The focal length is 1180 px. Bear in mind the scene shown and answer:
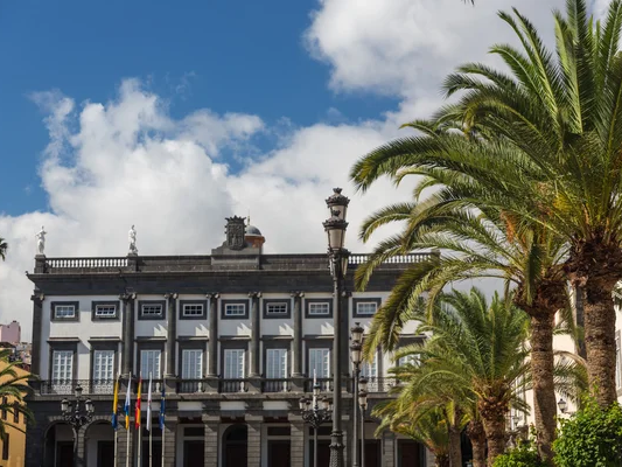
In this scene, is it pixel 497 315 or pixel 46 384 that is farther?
pixel 46 384

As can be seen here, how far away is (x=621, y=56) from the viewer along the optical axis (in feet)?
65.1

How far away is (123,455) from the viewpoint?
68976mm

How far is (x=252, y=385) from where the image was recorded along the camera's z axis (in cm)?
6964

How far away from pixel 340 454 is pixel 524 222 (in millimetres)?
6149

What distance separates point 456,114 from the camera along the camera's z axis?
23334mm

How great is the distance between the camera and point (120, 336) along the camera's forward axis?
234 ft

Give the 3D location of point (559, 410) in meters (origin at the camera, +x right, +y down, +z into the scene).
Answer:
(10.78, 7.67, 51.03)

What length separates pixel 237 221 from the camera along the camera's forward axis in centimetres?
7220

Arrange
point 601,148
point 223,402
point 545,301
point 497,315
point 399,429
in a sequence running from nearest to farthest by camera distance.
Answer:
point 601,148 → point 545,301 → point 497,315 → point 399,429 → point 223,402

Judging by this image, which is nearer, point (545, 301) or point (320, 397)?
point (545, 301)

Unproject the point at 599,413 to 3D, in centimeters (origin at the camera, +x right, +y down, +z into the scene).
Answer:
(499, 312, 2036)

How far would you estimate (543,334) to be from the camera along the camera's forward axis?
25.4 meters

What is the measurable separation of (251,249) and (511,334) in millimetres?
39819

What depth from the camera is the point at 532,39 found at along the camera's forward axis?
2056 centimetres

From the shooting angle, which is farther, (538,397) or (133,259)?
(133,259)

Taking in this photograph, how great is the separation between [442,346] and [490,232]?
12.3 m

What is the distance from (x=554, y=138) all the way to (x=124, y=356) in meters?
53.4

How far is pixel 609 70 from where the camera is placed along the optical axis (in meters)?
19.9

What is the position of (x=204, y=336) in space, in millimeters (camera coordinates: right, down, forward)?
(-6398, 6223, 70960)

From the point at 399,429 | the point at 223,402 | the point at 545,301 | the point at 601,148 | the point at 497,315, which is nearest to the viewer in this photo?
the point at 601,148

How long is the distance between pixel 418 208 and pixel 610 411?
5.36 m

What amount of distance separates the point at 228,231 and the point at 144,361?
9.37 meters
